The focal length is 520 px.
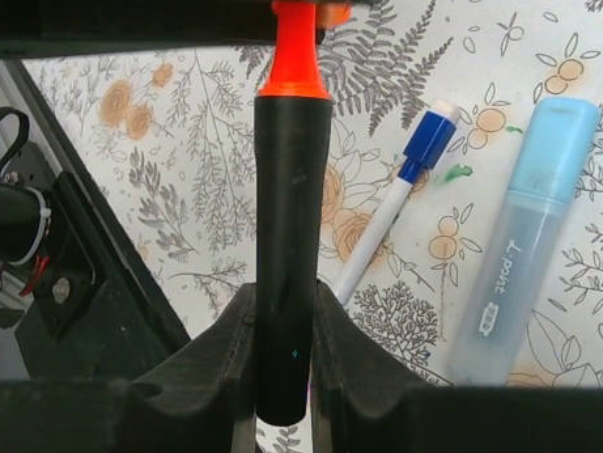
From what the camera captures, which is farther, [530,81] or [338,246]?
[338,246]

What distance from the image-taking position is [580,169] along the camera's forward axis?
0.640 feet

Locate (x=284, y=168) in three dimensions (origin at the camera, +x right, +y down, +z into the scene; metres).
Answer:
(-0.003, -0.012, 0.105)

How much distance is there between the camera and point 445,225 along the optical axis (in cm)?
23.4

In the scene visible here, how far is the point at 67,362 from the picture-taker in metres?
0.376

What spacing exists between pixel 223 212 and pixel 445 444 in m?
0.288

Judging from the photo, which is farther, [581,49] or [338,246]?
[338,246]

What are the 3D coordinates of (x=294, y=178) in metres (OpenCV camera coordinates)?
(-0.001, -0.010, 0.105)

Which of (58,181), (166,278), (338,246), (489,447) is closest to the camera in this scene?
(489,447)

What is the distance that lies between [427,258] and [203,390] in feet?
0.577

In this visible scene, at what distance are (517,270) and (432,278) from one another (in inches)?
1.68

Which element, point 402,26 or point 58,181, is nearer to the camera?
point 402,26

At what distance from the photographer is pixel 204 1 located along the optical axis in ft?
0.366

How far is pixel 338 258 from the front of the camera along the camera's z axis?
262 mm

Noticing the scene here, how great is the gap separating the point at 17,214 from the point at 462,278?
338mm

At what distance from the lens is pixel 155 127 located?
370 mm

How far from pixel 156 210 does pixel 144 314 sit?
0.071 m

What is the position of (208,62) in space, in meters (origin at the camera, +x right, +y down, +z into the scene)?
(-0.064, -0.113, 0.351)

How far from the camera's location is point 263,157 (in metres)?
0.107

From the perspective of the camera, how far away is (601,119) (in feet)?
0.676

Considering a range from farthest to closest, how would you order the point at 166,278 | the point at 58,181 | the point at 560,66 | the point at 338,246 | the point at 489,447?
the point at 58,181 → the point at 166,278 → the point at 338,246 → the point at 560,66 → the point at 489,447

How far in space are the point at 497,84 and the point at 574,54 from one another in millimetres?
32

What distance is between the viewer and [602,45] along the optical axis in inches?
8.33
